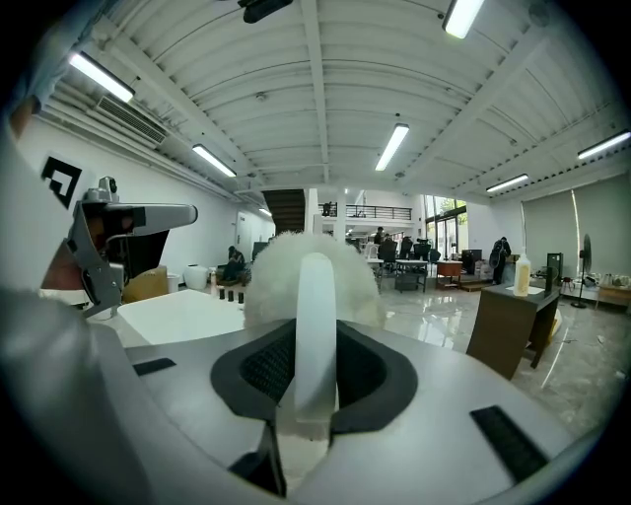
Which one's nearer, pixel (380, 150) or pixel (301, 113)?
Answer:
Pixel (301, 113).
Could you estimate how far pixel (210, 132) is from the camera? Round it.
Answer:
Around 6 feet.
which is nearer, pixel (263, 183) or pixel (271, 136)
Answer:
Pixel (271, 136).
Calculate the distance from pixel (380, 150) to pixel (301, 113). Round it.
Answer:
Around 5 feet.
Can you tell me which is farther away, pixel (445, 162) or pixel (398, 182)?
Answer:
Pixel (398, 182).
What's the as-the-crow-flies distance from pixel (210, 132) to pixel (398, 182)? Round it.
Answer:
Around 14 feet.
